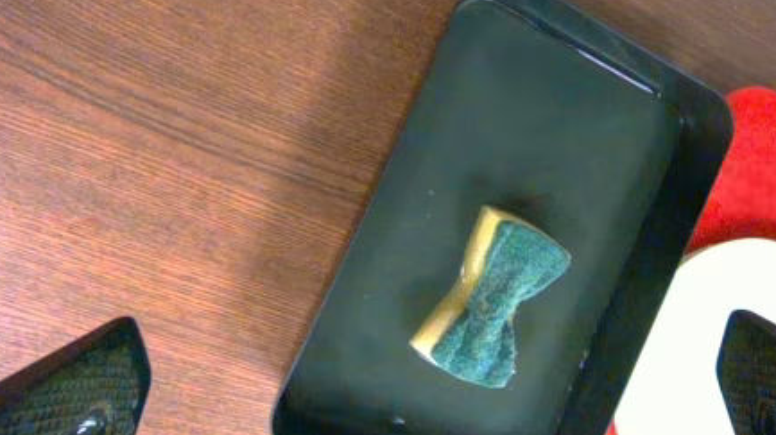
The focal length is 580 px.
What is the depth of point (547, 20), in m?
0.338
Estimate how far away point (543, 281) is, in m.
0.333
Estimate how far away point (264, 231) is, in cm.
31.1
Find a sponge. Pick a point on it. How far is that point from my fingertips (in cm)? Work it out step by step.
Where the fingertips would meet: at (432, 347), depth ≈ 9.5 cm
Sponge: at (493, 299), depth ≈ 32.2 cm
Forward = object depth - fingertip depth = 32.2 - 9.5 = 22.7 cm
Right of the fingertips ≈ 3.2 cm
Down from the fingertips ≈ 5.4 cm
Total distance = sqrt(forward^2 + right^2 + down^2) = sqrt(22.7^2 + 3.2^2 + 5.4^2) = 23.6 cm
